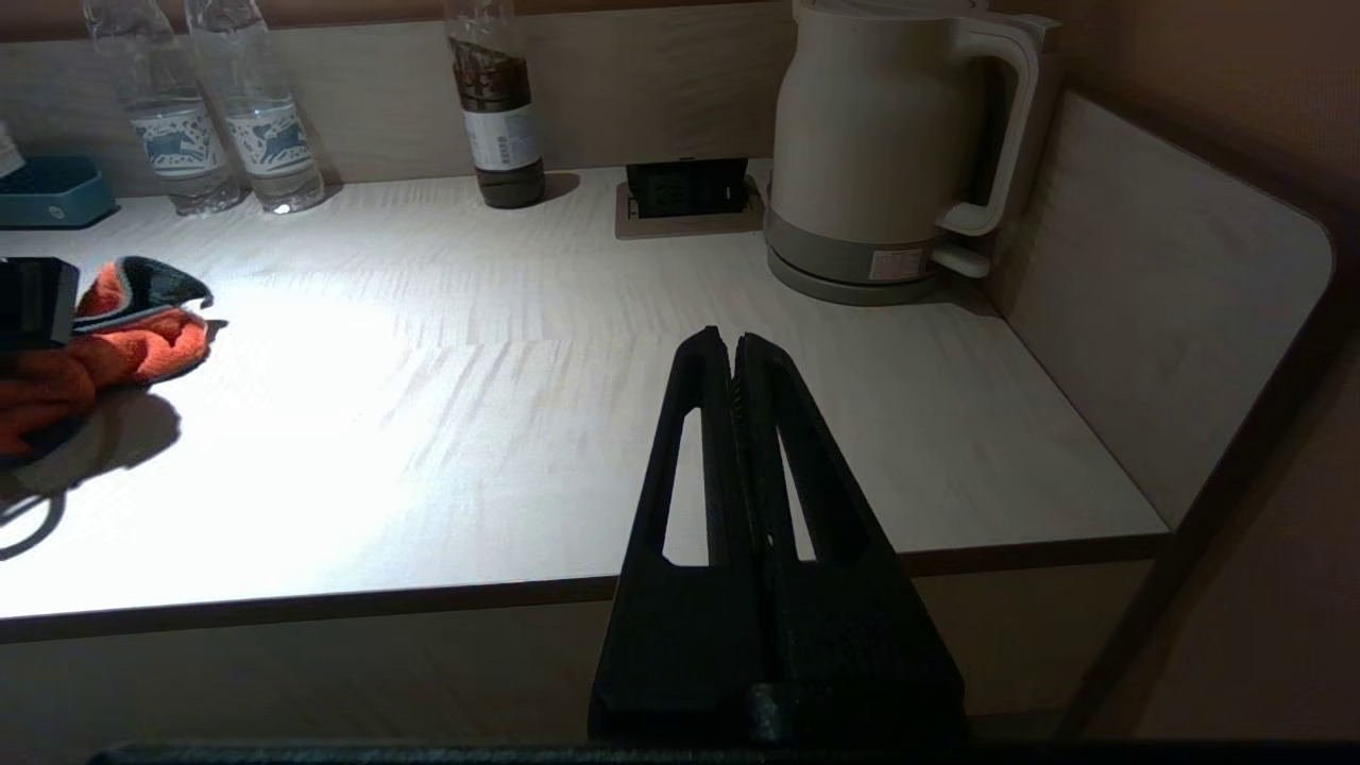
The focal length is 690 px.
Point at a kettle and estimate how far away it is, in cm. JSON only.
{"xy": [871, 214], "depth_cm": 45.4}
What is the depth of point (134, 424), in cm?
42.2
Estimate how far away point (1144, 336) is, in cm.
34.4
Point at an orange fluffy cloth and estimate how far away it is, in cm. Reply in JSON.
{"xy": [139, 338], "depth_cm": 44.8}
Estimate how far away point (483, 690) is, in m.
0.37
